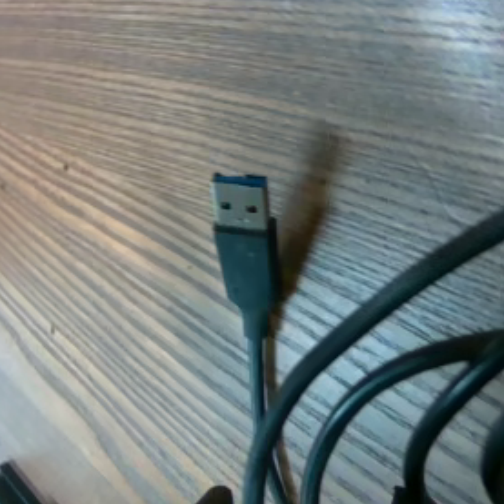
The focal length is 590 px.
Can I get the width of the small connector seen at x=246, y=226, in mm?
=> Approximately 14 millimeters
